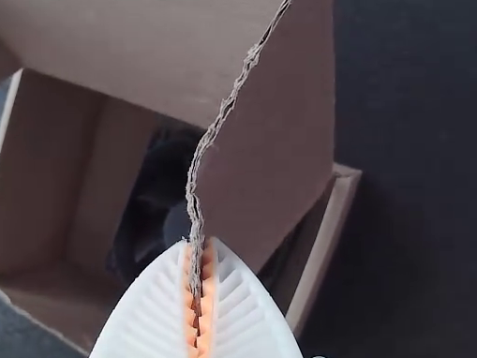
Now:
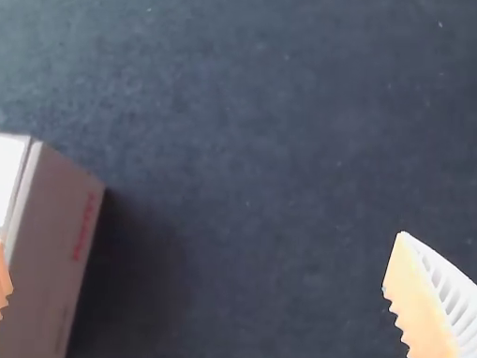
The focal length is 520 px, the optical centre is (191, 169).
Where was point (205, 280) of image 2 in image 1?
[443, 311]
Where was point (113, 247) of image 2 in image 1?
[359, 261]
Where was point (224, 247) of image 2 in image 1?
[468, 282]
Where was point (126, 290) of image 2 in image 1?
[363, 308]
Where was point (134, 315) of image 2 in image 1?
[365, 334]
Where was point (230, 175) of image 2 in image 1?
out of view
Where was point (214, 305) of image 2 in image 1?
[444, 336]
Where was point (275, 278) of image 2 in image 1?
out of view
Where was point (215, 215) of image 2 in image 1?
[468, 246]
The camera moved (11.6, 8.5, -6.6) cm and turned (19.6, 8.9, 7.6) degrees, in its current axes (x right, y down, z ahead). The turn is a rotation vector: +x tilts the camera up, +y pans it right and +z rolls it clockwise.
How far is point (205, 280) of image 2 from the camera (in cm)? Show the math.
In image 1: (443, 311)
Lens distortion: too large to triangulate
Depth by eye: about 30.4 cm
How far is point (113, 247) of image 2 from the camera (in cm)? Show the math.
In image 1: (359, 261)
Lens distortion: too large to triangulate
Depth by eye: about 32.5 cm
